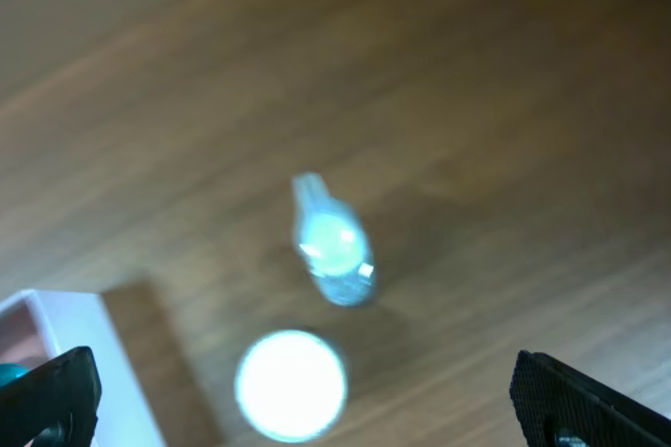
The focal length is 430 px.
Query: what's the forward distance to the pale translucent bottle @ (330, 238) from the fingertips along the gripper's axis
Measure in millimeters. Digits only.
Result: 155
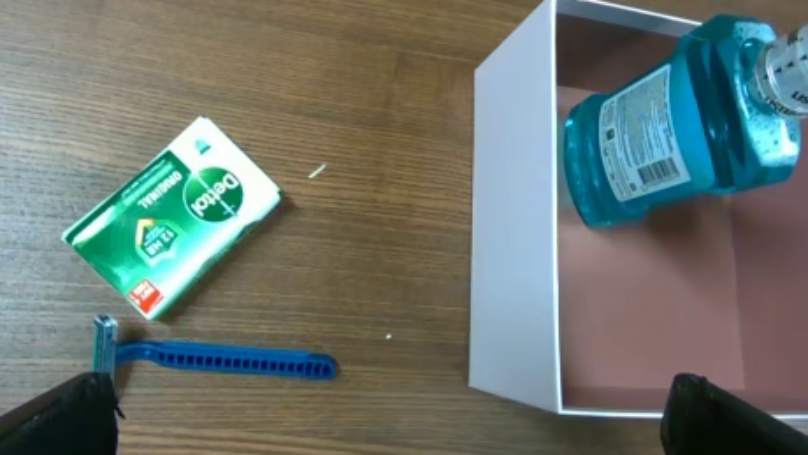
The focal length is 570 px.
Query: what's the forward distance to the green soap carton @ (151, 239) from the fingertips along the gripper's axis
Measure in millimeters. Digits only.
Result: 157
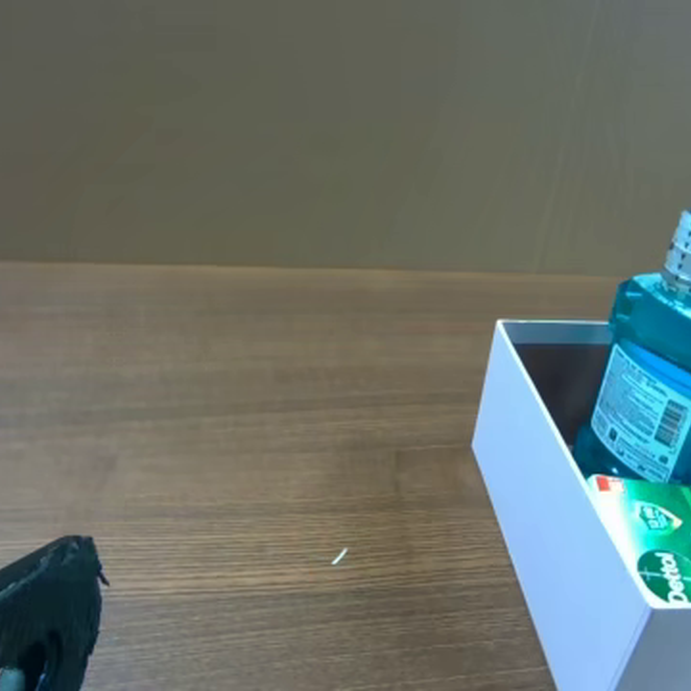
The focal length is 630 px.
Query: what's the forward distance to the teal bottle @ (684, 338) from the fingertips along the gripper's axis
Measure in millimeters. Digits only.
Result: 192
